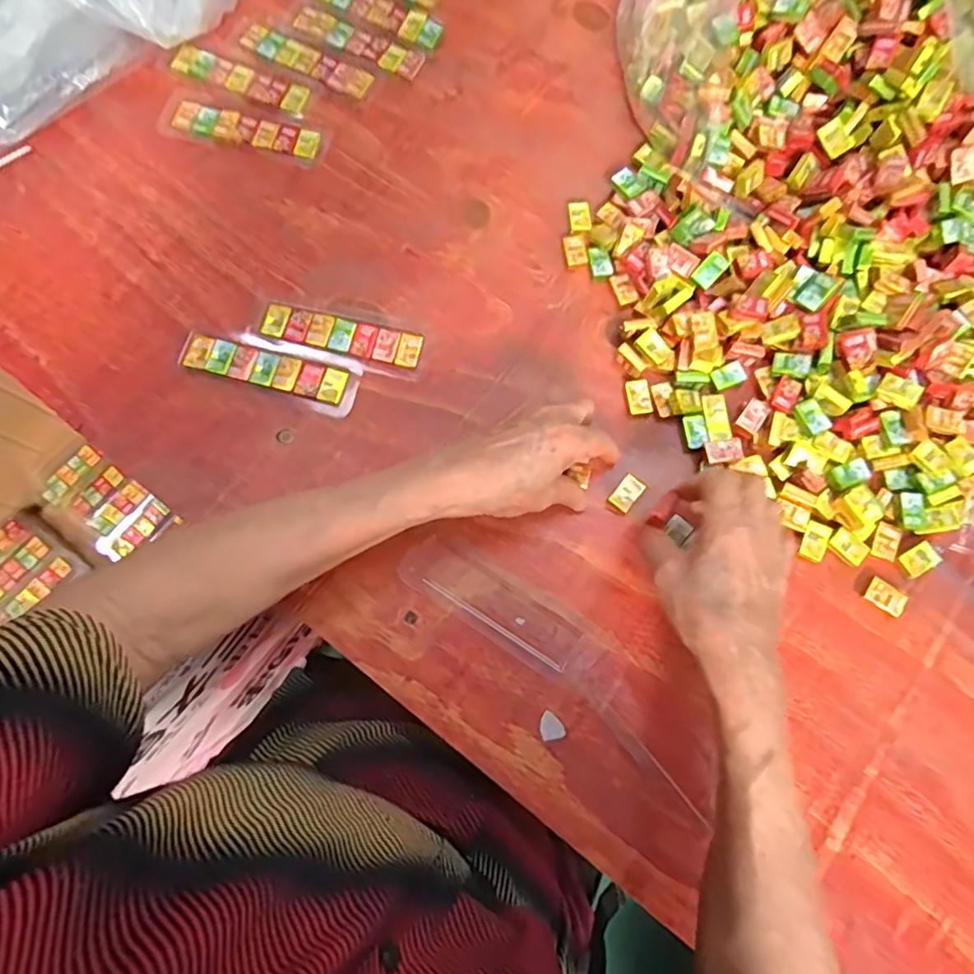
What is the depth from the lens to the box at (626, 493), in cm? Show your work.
Edges: (638, 479), (613, 510)
Actual span parallel to the image plane ~ 2.9 cm
Span in pixels = sqrt((638 - 613)**2 + (510 - 479)**2) = 40 px
Focal length ~ 580 px
Depth = focal length * actual span / span in pixels = 580 * 2.9 / 40 = 42.0 cm
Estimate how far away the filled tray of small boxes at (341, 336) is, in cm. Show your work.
Edges: (262, 316), (421, 355)
Actual span parallel to the image plane ~ 12.3 cm
Span in pixels = sqrt((421 - 262)**2 + (355 - 316)**2) = 164 px
Depth = focal length * actual span / span in pixels = 580 * 12.3 / 164 = 43.5 cm
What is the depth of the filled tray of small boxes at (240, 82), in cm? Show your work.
Edges: (173, 55), (307, 105)
Actual span parallel to the image plane ~ 11.8 cm
Span in pixels = sqrt((307 - 173)**2 + (105 - 55)**2) = 143 px
Depth = focal length * actual span / span in pixels = 580 * 11.8 / 143 = 47.9 cm
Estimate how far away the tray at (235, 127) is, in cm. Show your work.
Edges: (171, 114), (320, 148)
Actual span parallel to the image plane ~ 12.3 cm
Span in pixels = sqrt((320 - 171)**2 + (148 - 114)**2) = 153 px
Depth = focal length * actual span / span in pixels = 580 * 12.3 / 153 = 46.6 cm
